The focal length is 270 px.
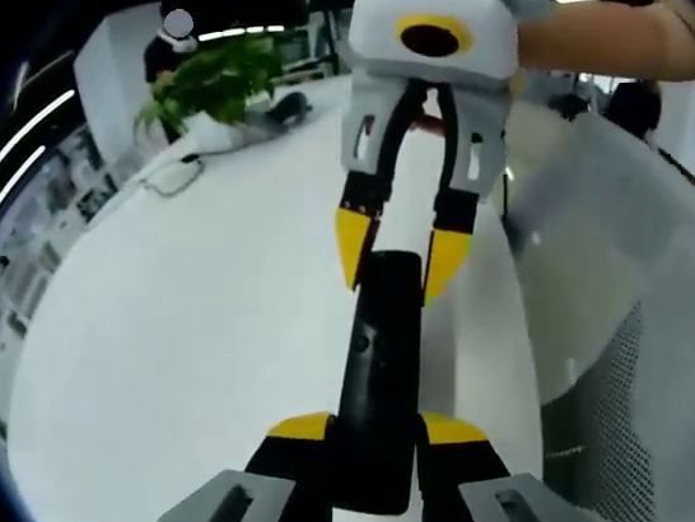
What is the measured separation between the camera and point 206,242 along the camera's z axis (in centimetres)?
33.7

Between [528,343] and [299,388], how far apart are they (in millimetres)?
184

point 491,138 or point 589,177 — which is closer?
point 491,138

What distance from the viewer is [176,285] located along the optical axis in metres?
0.289

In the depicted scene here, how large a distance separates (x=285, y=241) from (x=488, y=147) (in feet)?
0.776

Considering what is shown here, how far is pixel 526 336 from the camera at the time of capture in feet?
0.571

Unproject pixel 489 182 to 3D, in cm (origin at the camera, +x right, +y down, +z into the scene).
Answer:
(7.5, -4.4, 12.6)

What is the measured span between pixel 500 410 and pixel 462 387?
34 millimetres

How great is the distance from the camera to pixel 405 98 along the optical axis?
0.129m

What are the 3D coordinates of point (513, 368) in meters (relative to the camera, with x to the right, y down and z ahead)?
(0.122, 0.079, 0.160)

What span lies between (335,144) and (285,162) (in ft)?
0.332

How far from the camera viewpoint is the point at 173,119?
46.3 cm

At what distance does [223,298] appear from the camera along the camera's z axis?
0.260m

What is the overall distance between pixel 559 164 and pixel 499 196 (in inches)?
4.19

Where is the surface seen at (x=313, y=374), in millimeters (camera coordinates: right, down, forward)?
(-27, 86, 192)

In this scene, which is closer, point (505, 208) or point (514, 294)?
point (514, 294)

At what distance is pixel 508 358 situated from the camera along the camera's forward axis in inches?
6.57

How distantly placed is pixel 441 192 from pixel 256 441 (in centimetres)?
20.8

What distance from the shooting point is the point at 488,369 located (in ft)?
0.543

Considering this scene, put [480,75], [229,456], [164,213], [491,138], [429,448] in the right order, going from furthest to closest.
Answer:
[164,213] → [229,456] → [491,138] → [480,75] → [429,448]

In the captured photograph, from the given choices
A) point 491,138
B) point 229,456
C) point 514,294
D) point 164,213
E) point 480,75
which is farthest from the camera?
point 164,213

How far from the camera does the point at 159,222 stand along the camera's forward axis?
425 mm

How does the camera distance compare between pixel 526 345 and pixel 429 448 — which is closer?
pixel 429 448
